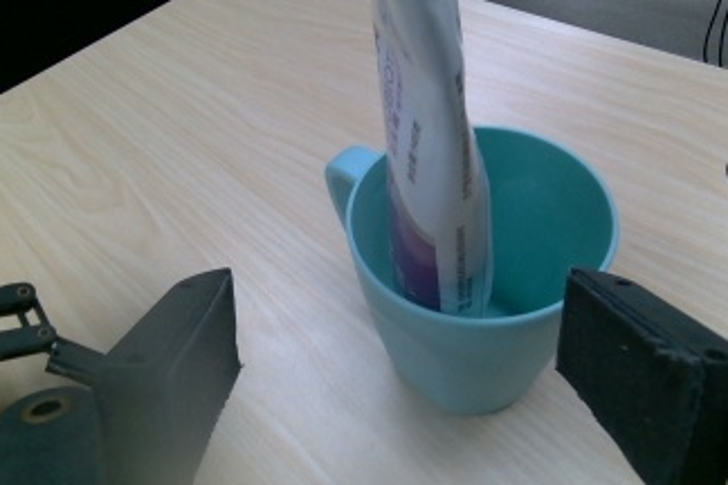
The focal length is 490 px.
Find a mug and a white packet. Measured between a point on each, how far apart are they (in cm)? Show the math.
Mug: pixel (472, 360), depth ~ 16.0 cm
White packet: pixel (439, 196), depth ~ 10.7 cm
Difference across the image ~ 5.0 cm
Depth difference = 16.0 - 10.7 = 5.3 cm
Distance = sqrt(difference across the image**2 + depth difference**2) = sqrt(5.0**2 + 5.3**2) = 7.3 cm
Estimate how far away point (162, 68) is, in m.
0.445
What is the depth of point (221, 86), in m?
0.414
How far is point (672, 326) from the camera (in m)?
0.075
